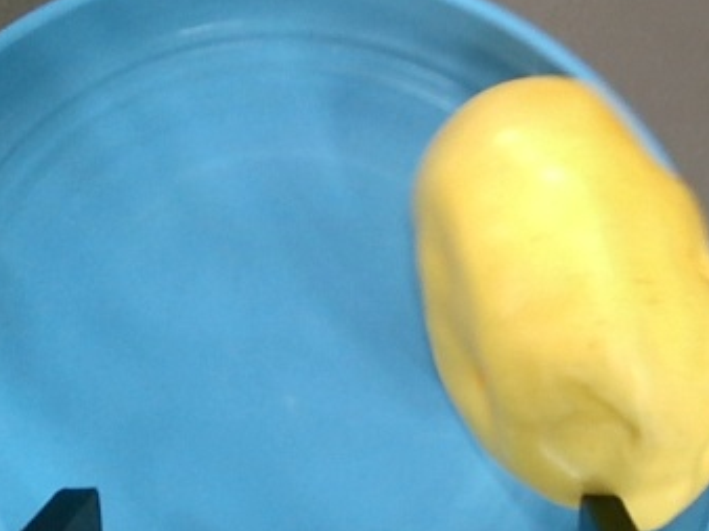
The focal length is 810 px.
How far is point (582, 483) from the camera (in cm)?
14.8
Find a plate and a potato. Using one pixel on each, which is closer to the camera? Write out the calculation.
Plate: pixel (145, 317), depth ≈ 19.0 cm
Potato: pixel (577, 309), depth ≈ 14.0 cm
Comparison: 14.0 < 19.0
Closer to the camera: potato
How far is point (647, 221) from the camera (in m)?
0.144
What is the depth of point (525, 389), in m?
0.146
